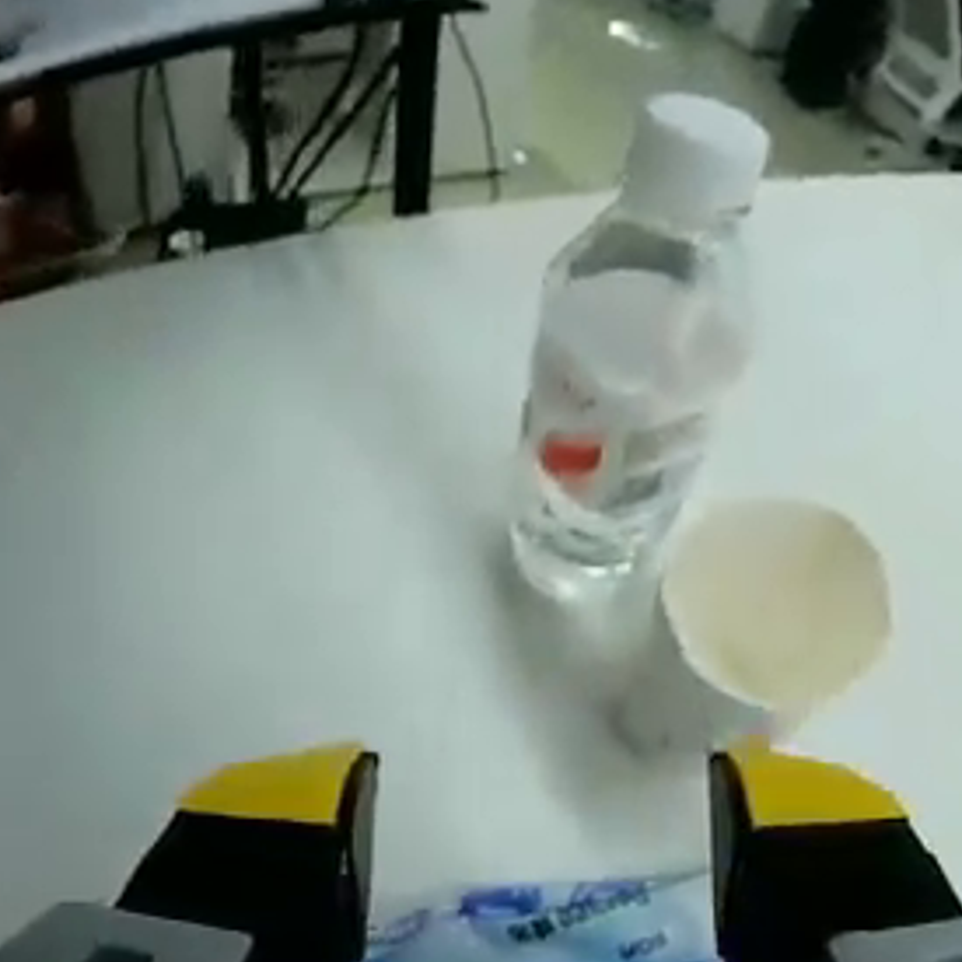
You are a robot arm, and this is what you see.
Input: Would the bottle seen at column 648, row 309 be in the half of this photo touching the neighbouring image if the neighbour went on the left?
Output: no
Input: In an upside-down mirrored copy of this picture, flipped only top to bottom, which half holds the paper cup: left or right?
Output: right
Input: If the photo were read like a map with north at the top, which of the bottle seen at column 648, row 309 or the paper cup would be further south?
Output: the paper cup
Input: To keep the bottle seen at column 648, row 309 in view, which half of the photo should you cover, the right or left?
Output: left
